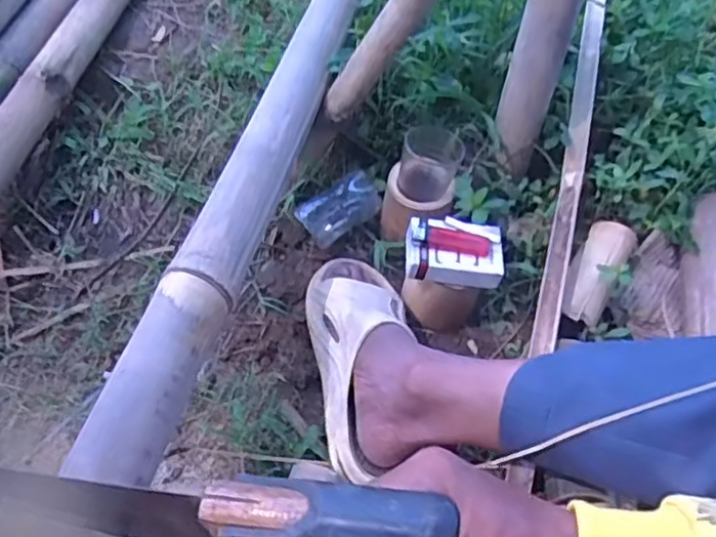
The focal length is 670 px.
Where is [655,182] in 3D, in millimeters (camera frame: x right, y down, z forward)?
(349, -101, 790)

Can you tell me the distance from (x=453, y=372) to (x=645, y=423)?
0.16 meters

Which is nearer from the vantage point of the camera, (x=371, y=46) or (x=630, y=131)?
(x=371, y=46)

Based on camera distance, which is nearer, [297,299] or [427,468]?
[427,468]

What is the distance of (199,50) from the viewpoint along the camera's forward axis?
937 mm

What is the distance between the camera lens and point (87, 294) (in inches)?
30.24

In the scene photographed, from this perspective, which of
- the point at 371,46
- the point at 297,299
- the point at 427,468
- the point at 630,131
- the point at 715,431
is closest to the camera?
the point at 427,468

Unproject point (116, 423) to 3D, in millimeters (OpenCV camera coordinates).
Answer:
(-167, 107, 461)

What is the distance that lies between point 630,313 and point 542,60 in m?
0.31

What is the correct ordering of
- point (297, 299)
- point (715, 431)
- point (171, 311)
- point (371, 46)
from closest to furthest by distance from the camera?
point (715, 431) → point (171, 311) → point (371, 46) → point (297, 299)

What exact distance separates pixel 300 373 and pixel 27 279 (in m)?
0.34

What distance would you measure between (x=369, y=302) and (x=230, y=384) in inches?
6.71

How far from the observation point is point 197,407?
0.68 meters

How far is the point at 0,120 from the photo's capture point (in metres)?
0.78

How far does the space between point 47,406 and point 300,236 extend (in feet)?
1.10

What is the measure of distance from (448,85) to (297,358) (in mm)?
362

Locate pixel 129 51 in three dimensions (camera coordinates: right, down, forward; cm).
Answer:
(-32.3, -30.7, 94.4)

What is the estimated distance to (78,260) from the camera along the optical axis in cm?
79.6

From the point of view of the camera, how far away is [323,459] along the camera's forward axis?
0.65 m

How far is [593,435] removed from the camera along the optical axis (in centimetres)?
50.7

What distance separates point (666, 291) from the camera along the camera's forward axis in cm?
80.6

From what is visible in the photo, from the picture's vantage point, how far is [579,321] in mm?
727
